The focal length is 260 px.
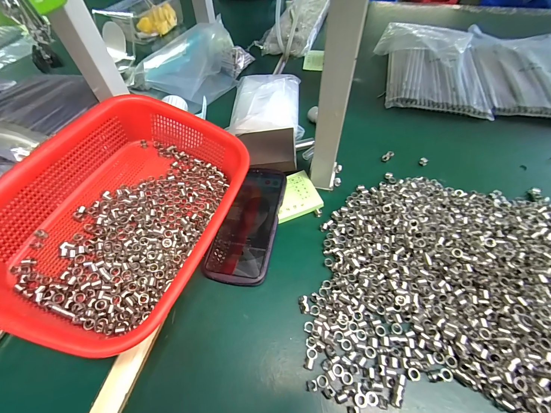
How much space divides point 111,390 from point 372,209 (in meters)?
0.353

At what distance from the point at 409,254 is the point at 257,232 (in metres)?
0.184

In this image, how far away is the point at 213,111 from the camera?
559 mm

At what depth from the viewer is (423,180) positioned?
0.385 m

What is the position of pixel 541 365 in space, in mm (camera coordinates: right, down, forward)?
(243, 145, 240)

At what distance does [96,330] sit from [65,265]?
83 mm

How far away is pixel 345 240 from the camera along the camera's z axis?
0.335 meters

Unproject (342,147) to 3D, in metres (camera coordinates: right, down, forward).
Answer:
(0.116, -0.101, 0.452)

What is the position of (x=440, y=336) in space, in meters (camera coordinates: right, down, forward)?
(0.166, 0.131, 0.264)

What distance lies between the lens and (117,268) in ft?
0.968

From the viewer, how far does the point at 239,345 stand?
0.278m

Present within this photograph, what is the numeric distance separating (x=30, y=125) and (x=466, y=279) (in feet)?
1.711

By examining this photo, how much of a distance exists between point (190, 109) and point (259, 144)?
0.220 meters

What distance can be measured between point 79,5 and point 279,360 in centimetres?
43.2

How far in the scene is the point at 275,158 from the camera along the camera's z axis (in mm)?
394

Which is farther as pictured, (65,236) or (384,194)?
(384,194)

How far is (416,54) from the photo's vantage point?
579 millimetres

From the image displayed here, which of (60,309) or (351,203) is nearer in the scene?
(60,309)

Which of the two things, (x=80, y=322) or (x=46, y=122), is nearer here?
(x=80, y=322)

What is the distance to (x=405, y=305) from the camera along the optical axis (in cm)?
28.3

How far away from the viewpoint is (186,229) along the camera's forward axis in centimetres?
33.5
